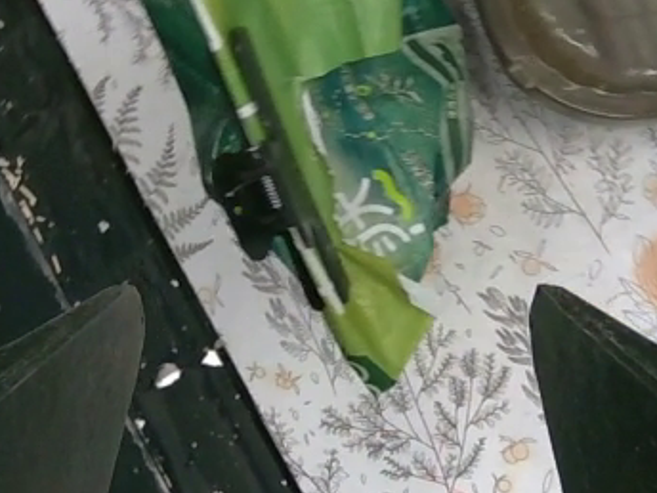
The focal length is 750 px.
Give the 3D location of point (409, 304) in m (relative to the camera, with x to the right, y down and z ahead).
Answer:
(0.030, 0.021, 0.276)

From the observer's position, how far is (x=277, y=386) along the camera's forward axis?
1.373 feet

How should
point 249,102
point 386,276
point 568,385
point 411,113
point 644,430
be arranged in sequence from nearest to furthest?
point 644,430
point 568,385
point 249,102
point 386,276
point 411,113

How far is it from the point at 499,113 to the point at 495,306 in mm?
103

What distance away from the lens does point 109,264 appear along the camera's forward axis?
1.408 feet

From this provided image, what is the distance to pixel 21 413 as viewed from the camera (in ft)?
0.314

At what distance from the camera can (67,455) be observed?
11.1cm

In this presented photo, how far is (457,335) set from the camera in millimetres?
406

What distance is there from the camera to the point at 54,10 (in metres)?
0.422

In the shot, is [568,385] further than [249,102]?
No

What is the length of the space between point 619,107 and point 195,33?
18.5cm

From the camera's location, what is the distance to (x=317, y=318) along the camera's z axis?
0.413 meters

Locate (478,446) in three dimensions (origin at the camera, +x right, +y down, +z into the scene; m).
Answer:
(0.081, 0.107, 0.408)

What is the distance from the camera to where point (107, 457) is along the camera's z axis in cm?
13.0

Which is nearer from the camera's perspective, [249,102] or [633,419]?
[633,419]

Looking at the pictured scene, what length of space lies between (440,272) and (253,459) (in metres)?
0.148

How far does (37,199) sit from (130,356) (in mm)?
320

